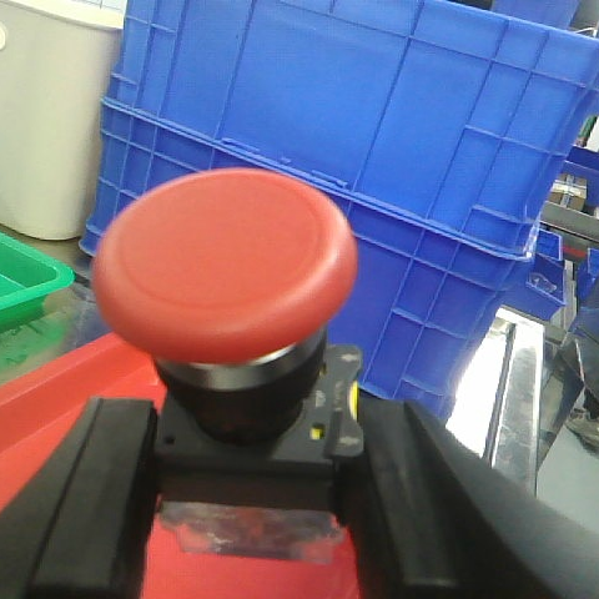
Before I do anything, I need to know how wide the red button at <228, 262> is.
37mm

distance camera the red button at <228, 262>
82mm

